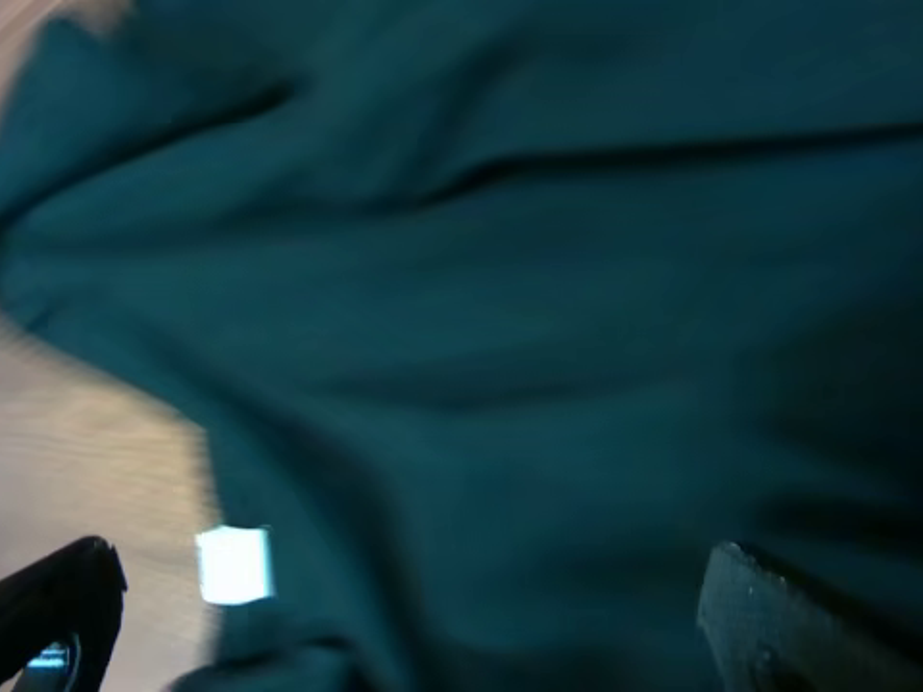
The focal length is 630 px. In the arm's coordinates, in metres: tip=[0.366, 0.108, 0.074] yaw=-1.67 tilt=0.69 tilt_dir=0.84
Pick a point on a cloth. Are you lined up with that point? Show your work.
Cloth: pixel (556, 268)
Where the gripper would land, going straight down: (587, 465)
Error right in the image ≈ -0.009 m
Error up in the image ≈ 0.052 m
Image right, in the arm's axes = (cos(yaw), sin(yaw)) = (cos(-1.67), sin(-1.67)) = (-0.099, -0.995)
Image up, in the arm's axes = (-sin(yaw), cos(yaw)) = (0.995, -0.099)
Move = error right × image right + error up × image up = -0.009 × (-0.099, -0.995) + 0.052 × (0.995, -0.099) = (0.053, 0.004) m
Target = tip + move = (0.366, 0.108) + (0.053, 0.004) = (0.419, 0.112) m
Distance to move = √(0.053² + 0.004²) = 0.053 m
Lined up (within 0.02 m)? 0.053 ≥ 0.02, so no
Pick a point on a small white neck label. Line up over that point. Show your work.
Small white neck label: pixel (235, 558)
Where the gripper would land, going straight down: (587, 465)
Error right in the image ≈ -0.141 m
Error up in the image ≈ -0.057 m
Image right, in the arm's axes = (cos(yaw), sin(yaw)) = (cos(-1.67), sin(-1.67)) = (-0.099, -0.995)
Image up, in the arm's axes = (-sin(yaw), cos(yaw)) = (0.995, -0.099)
Move = error right × image right + error up × image up = -0.141 × (-0.099, -0.995) + (-0.057) × (0.995, -0.099) = (-0.043, 0.146) m
Target = tip + move = (0.366, 0.108) + (-0.043, 0.146) = (0.323, 0.254) m
Distance to move = √((-0.043)² + 0.146²) = 0.152 m
Lined up to begin with (within 0.02 m)? 0.152 ≥ 0.02, so no
